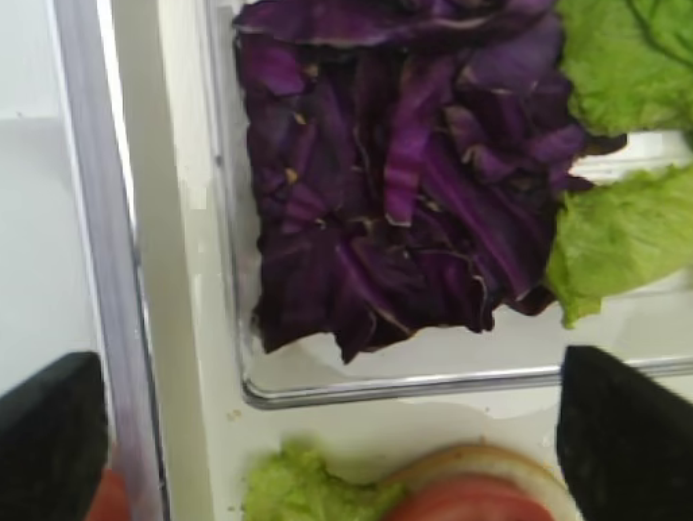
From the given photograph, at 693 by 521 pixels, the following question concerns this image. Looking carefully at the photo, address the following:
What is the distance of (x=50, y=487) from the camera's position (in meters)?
0.10

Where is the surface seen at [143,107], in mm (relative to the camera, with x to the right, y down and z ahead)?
(-59, -44, 189)

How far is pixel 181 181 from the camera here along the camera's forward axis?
206mm

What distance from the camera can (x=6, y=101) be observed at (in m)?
0.20

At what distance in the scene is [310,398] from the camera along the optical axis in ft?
0.73

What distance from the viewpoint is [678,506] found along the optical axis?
8.2cm

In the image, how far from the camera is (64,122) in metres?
0.20

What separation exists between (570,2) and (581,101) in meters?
0.03

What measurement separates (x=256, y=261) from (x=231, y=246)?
0.041 ft

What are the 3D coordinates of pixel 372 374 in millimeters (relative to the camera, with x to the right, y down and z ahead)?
(9, 38, 223)

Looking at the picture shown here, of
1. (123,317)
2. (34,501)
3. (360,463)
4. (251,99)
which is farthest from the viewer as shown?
(360,463)

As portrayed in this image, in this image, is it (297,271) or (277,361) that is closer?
(297,271)

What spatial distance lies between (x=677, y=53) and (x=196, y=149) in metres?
0.14

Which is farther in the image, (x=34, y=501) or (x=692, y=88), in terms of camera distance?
(x=692, y=88)

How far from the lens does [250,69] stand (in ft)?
0.59

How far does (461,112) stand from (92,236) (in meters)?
0.12

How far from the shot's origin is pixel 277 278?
0.639ft

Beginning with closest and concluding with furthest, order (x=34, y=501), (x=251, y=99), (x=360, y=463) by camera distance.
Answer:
(x=34, y=501) → (x=251, y=99) → (x=360, y=463)

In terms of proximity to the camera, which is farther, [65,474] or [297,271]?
[297,271]

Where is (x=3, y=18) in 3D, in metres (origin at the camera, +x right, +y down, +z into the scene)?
(-0.103, -0.072, 0.195)

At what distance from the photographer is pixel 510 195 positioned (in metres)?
0.19

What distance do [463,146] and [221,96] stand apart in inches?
2.96

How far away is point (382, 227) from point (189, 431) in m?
0.09
